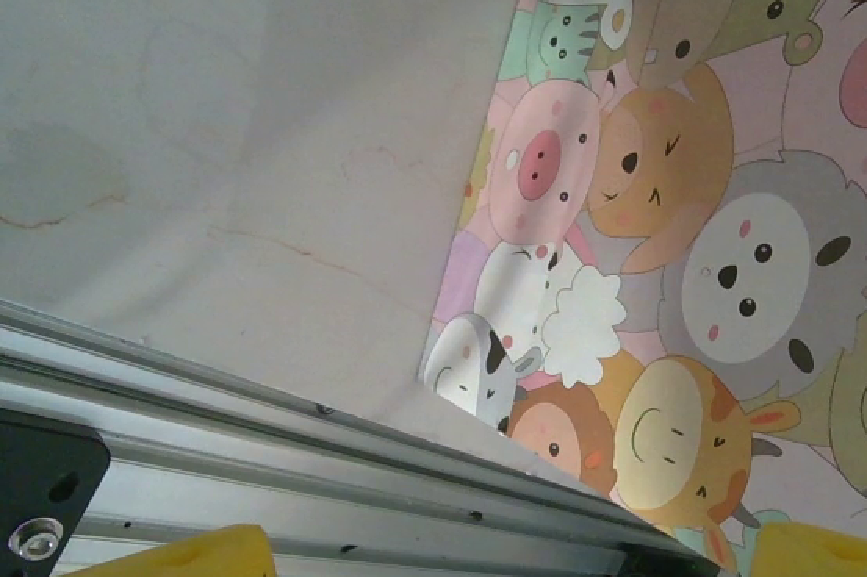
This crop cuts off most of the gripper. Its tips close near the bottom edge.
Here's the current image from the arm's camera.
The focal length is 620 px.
Query: Is the cartoon-print sheet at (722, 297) to the gripper's left or to its right?
Result: right
Query: Project the fingertip-to-cartoon-print sheet vector onto the approach axis: how long is it? No need to be exact.
Result: approximately 10 centimetres
